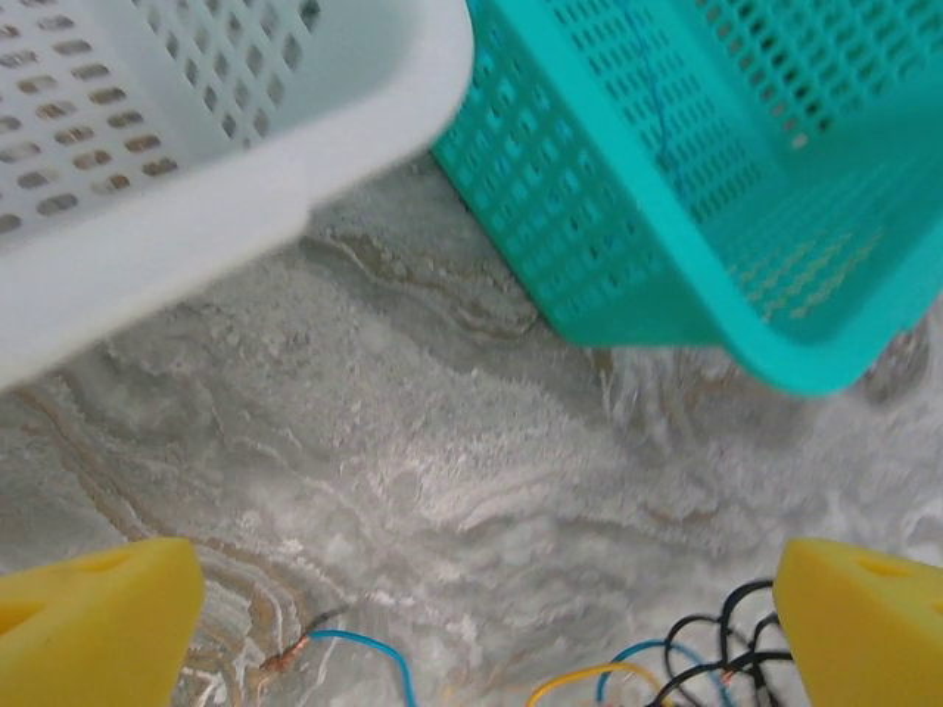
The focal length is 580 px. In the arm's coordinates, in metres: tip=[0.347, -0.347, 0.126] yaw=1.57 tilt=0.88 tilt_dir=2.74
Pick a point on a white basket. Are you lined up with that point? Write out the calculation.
White basket: at (174, 131)
Spot straight below the gripper: (347, 567)
Gap right in the picture ≈ -0.070 m
Gap up in the picture ≈ 0.136 m
Picture right, in the arm's axes = (cos(yaw), sin(yaw)) = (cos(1.57), sin(1.57)) = (0.001, 1.000)
Picture up, in the arm's axes = (-sin(yaw), cos(yaw)) = (-1.000, 0.001)
Move = gap right * picture right + gap up * picture up = -0.070 * (0.001, 1.000) + 0.136 * (-1.000, 0.001) = (-0.136, -0.070) m
Goal = tip + move = (0.347, -0.347) + (-0.136, -0.070) = (0.211, -0.417) m
Distance to move = sqrt((-0.136)^2 + (-0.070)^2) = 0.153 m
Lined up (within 0.02 m)? 0.153 >= 0.02, so no
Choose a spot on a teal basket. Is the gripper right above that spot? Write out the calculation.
Teal basket: at (696, 173)
Spot straight below the gripper: (347, 567)
Gap right in the picture ≈ 0.165 m
Gap up in the picture ≈ 0.191 m
Picture right, in the arm's axes = (cos(yaw), sin(yaw)) = (cos(1.57), sin(1.57)) = (0.001, 1.000)
Picture up, in the arm's axes = (-sin(yaw), cos(yaw)) = (-1.000, 0.001)
Move = gap right * picture right + gap up * picture up = 0.165 * (0.001, 1.000) + 0.191 * (-1.000, 0.001) = (-0.191, 0.165) m
Goal = tip + move = (0.347, -0.347) + (-0.191, 0.165) = (0.156, -0.182) m
Distance to move = sqrt((-0.191)^2 + 0.165^2) = 0.252 m
Lined up (within 0.02 m)? 0.252 >= 0.02, so no
